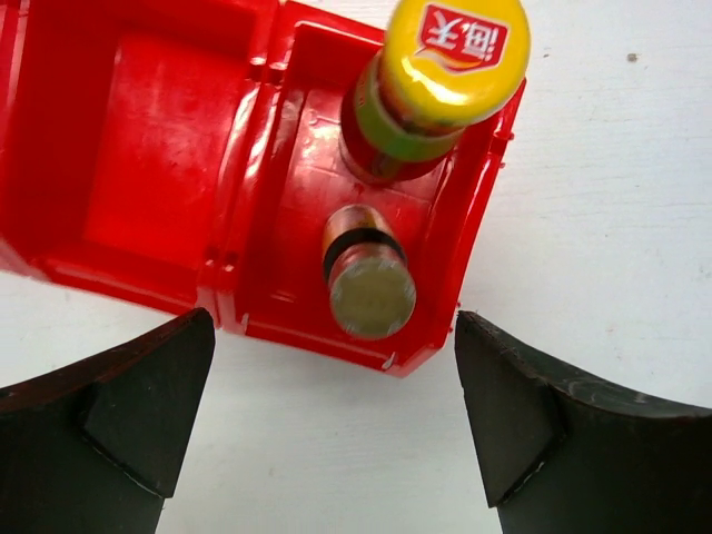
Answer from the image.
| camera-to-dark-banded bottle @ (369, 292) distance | 0.142 metres |
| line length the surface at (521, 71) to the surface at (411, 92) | 0.025 metres |
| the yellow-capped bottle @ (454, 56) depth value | 0.095 metres |
